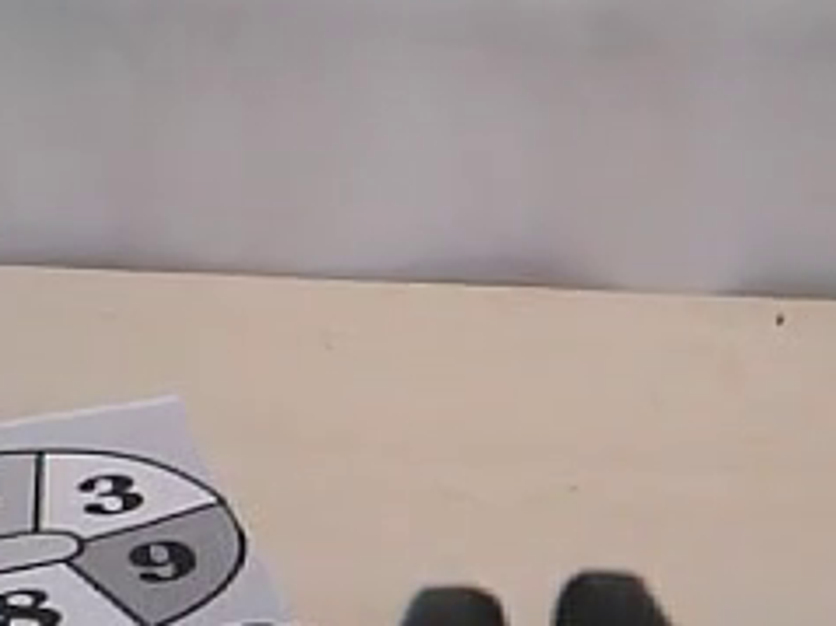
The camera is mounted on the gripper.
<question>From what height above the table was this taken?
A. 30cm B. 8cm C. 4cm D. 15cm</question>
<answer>A.</answer>
